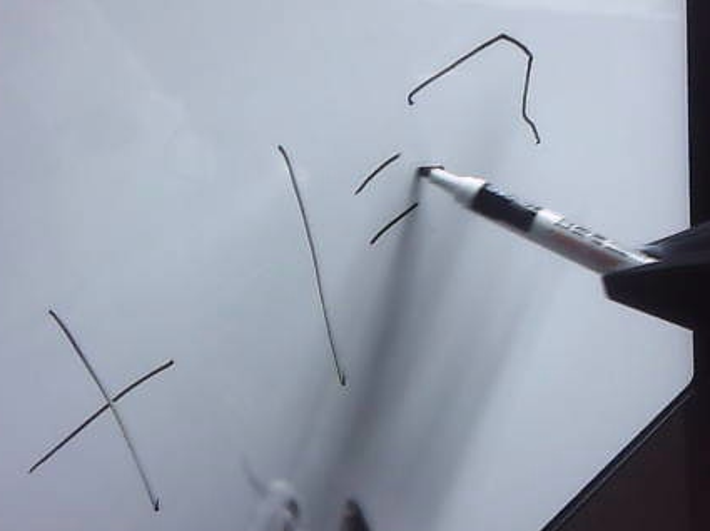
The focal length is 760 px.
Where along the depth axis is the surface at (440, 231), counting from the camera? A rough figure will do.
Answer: 364 millimeters
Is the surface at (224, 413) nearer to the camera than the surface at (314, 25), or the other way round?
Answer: the surface at (314, 25)
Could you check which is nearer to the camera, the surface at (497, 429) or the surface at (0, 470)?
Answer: the surface at (0, 470)
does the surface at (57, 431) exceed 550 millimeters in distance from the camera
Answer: no
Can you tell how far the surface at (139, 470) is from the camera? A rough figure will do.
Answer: 313 millimeters
